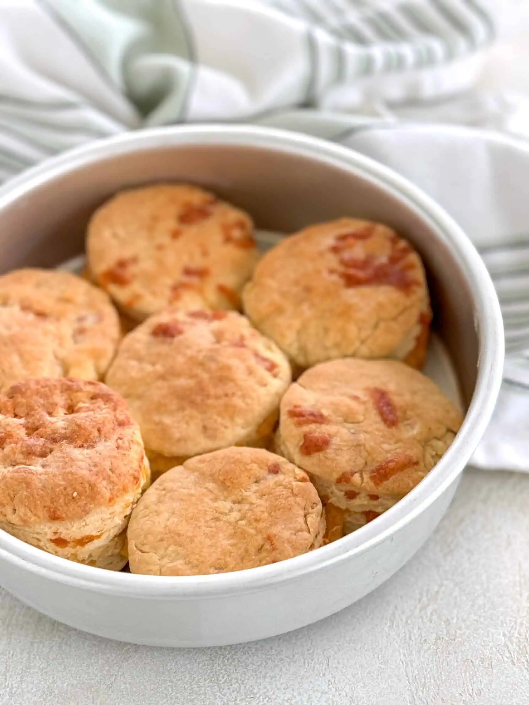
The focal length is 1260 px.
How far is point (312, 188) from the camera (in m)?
0.57
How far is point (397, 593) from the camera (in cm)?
47.9
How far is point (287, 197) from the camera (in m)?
0.59
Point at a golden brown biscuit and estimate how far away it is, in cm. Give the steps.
Location: (225, 515)
Edge pixels: (128, 535), (317, 496)
Size in pixels = √((317 − 128)² + (535 − 496)²) = 193 px
True size ≈ 6.9 cm
Depth = focal length × true size / size in pixels = 1260 × 6.9 / 193 = 45.0 cm
